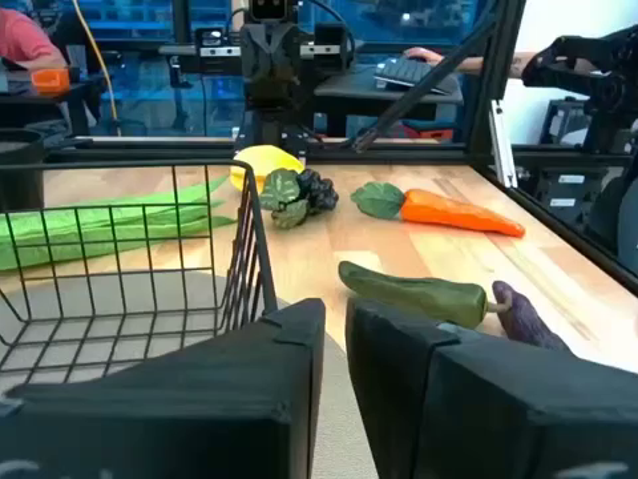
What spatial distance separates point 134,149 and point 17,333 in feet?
1.656

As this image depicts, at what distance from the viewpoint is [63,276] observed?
38.9cm

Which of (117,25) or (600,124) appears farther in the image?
(117,25)

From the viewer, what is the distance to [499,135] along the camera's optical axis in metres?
0.752

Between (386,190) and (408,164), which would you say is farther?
(408,164)

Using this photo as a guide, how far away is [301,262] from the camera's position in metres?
0.480

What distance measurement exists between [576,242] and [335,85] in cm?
88.2

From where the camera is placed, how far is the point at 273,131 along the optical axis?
0.652 metres

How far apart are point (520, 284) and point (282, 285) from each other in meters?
0.252

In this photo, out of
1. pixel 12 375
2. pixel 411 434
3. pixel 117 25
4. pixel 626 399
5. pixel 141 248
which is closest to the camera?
pixel 626 399

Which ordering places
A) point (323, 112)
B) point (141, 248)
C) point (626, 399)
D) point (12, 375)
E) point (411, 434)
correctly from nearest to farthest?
point (626, 399), point (411, 434), point (12, 375), point (141, 248), point (323, 112)

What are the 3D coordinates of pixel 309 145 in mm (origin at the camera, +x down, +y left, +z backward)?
(-168, 19, -776)

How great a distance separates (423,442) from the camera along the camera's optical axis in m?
0.064

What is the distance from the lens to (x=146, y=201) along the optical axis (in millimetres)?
483

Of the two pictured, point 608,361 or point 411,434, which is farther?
point 608,361

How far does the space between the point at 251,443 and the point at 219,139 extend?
0.839 m

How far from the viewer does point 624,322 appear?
42.0 centimetres

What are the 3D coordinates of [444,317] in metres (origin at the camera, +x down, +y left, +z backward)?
(0.065, -0.104, -0.364)

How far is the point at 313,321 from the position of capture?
0.261 ft

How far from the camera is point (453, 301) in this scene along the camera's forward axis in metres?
0.362

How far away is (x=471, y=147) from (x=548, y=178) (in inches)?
6.88

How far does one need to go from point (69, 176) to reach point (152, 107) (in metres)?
2.765

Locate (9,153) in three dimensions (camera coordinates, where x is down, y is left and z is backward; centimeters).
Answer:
(-9.3, 33.6, -44.7)
